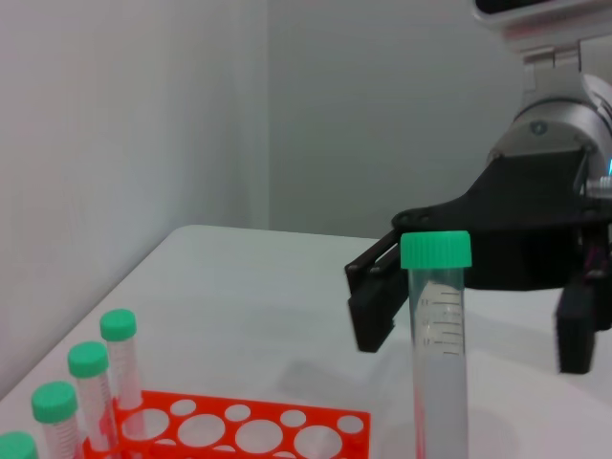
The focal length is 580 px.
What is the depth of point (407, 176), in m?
1.01
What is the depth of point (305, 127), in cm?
101.9
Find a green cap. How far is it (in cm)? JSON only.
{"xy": [88, 358], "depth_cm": 31.1}
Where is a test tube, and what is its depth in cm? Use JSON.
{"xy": [54, 399], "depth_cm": 28.3}
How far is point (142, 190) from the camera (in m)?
0.65
